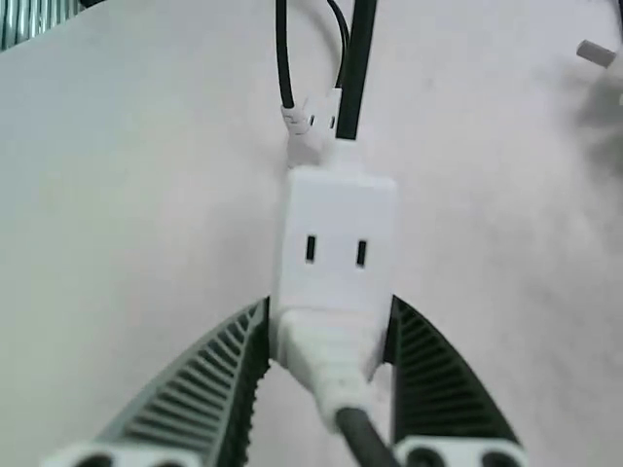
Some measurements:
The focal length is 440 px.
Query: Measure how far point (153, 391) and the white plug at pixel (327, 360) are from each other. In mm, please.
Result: A string stretched from point (153, 391) to the white plug at pixel (327, 360) would measure 35 mm.
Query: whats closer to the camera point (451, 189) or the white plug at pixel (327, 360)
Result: Of point (451, 189) and the white plug at pixel (327, 360), the lower depth value goes to the white plug at pixel (327, 360).
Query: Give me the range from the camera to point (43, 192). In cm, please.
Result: The distance between the lens and point (43, 192) is 30.2 cm.
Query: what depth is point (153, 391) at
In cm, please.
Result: Point (153, 391) is at a depth of 8.7 cm.
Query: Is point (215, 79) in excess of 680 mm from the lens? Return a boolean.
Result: False
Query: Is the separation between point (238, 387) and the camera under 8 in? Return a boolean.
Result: True
